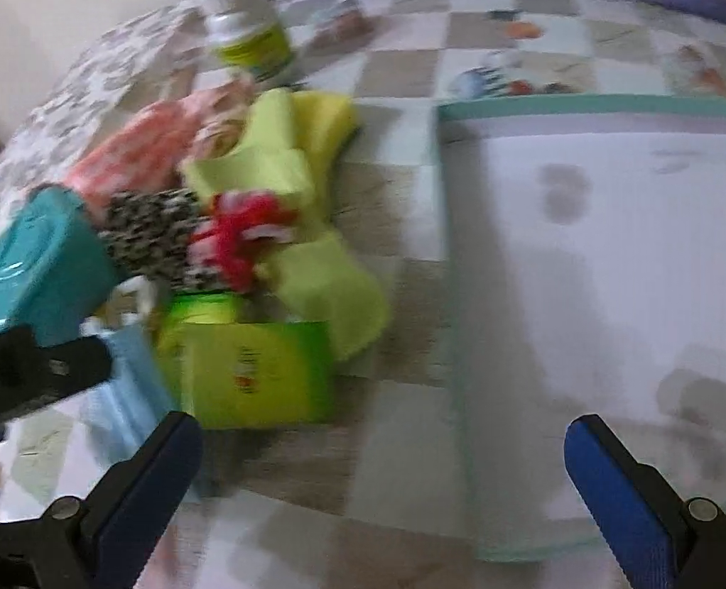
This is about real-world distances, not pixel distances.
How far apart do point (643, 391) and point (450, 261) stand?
0.114 m

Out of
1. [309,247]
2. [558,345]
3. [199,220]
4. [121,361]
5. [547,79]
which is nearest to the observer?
[121,361]

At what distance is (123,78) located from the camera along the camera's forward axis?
432 mm

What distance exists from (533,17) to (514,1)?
3.7 cm

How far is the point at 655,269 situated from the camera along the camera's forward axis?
0.621 ft

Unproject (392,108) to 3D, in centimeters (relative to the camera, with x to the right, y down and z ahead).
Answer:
(2.0, -13.1, 28.7)

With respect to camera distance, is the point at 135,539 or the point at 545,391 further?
the point at 545,391

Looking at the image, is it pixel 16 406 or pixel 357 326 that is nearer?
pixel 16 406

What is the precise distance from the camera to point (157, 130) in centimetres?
27.7

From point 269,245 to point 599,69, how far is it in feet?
0.907

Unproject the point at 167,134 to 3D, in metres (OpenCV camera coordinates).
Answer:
(-0.146, -0.117, 0.285)

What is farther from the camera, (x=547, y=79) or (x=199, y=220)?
(x=547, y=79)

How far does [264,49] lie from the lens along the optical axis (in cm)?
29.3

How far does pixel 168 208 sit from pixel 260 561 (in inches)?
7.56

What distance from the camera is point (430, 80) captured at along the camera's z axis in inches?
11.56

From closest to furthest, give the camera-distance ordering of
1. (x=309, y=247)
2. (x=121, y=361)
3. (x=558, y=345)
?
(x=121, y=361) < (x=558, y=345) < (x=309, y=247)

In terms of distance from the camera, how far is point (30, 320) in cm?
17.2

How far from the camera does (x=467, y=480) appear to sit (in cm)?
17.1

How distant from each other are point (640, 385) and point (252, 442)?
185 mm

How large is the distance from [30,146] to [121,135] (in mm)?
336

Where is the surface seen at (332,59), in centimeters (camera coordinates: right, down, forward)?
(-2.8, -19.9, 33.3)

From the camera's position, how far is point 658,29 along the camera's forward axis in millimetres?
279

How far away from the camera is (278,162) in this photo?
0.753 feet
